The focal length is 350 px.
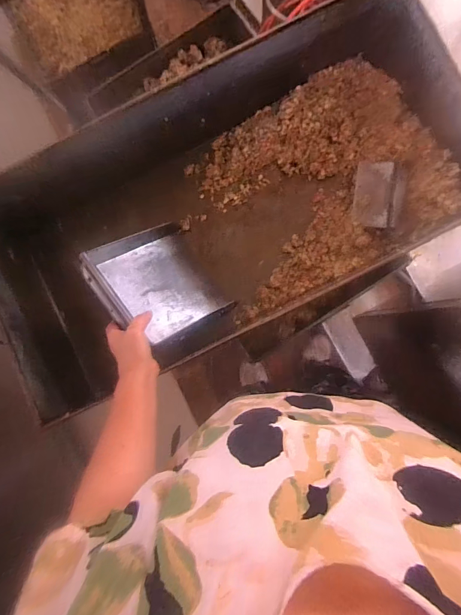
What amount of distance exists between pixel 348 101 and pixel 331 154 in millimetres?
107

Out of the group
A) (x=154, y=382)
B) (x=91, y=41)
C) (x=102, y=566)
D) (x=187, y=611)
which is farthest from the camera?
(x=91, y=41)

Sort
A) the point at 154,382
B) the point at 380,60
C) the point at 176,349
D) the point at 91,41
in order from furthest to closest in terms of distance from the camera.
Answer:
the point at 91,41 > the point at 380,60 > the point at 176,349 > the point at 154,382

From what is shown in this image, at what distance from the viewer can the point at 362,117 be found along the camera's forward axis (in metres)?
0.725

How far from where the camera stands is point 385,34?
0.895 m

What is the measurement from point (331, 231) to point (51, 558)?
2.265ft

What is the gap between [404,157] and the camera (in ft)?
2.332

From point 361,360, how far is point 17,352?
128.2 centimetres

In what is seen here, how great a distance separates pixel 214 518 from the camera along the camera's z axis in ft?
0.816

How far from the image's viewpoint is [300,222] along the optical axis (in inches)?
32.33

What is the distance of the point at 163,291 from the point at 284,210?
1.123 ft

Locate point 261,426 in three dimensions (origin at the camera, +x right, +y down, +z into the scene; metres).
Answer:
(0.028, 0.109, 0.322)

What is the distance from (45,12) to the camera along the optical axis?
4.664ft

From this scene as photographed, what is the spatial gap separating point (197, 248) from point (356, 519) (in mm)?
662

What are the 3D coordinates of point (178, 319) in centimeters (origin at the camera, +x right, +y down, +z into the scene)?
(-10.1, 2.4, 67.9)

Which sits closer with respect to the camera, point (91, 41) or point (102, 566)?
point (102, 566)

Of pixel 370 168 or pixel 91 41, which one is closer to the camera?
pixel 370 168

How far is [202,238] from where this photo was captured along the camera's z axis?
809mm

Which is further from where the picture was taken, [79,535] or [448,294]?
[448,294]

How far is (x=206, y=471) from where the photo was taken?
0.293 meters

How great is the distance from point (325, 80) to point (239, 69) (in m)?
0.193

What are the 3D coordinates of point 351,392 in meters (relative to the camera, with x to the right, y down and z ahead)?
(0.252, 0.177, 0.731)

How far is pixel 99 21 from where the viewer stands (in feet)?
4.843
